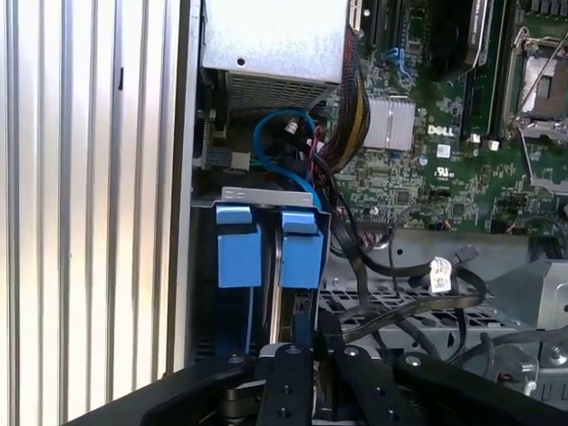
Under 200 millimeters from the camera, the surface at column 197, row 59? Format: JSON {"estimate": true}
Please identify which of the surface at column 338, row 351 and the surface at column 342, row 233 is nearest the camera. Format: JSON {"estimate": "surface at column 338, row 351"}
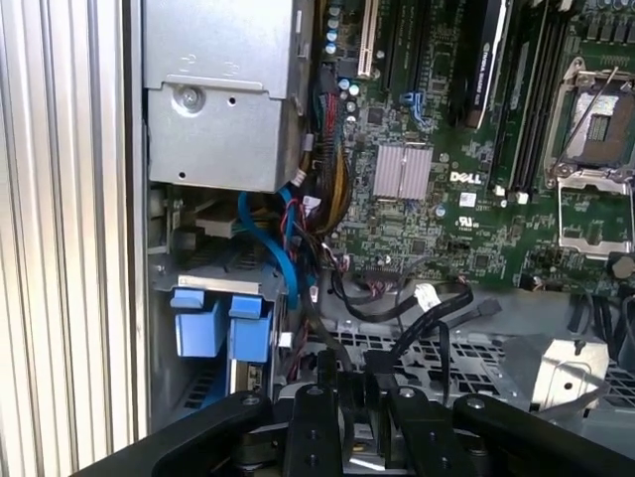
Under 160 millimeters from the camera, the surface at column 73, row 76? Format: JSON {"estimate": false}
Please identify which of the surface at column 334, row 167 and the perforated bracket located at column 466, row 363 is nearest the camera. Format: JSON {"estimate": "surface at column 334, row 167"}
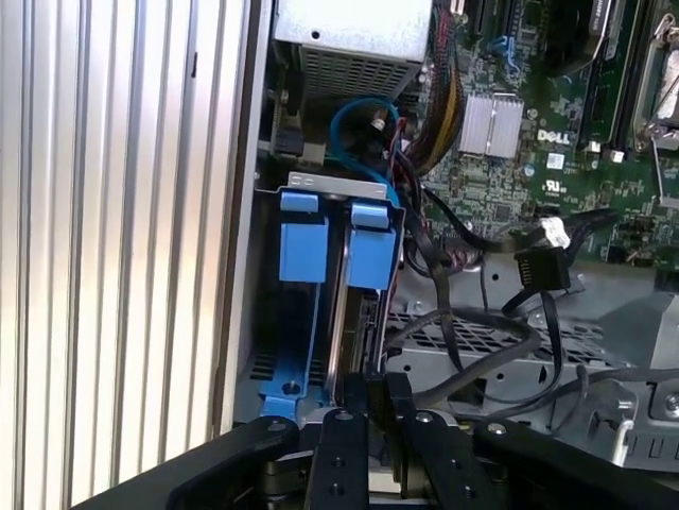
Under 430 millimeters from the camera, the disk located at column 369, row 255? Format: JSON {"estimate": true}
Please identify which of the surface at column 14, row 112 and the surface at column 564, row 57 is nearest the camera. Format: JSON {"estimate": "surface at column 564, row 57"}
